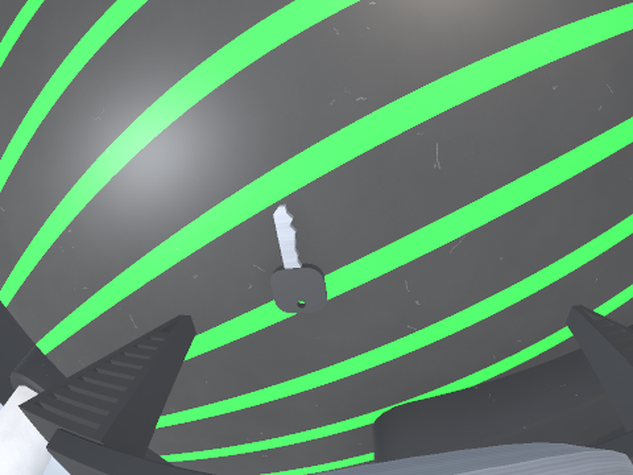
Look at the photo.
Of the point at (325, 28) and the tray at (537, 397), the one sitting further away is the tray at (537, 397).
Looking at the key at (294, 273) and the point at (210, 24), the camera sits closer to the point at (210, 24).
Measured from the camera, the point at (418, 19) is four inches away.
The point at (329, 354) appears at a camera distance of seven inches.
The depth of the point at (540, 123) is four inches.
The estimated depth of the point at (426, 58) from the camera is four inches.
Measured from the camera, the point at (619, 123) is four inches away.
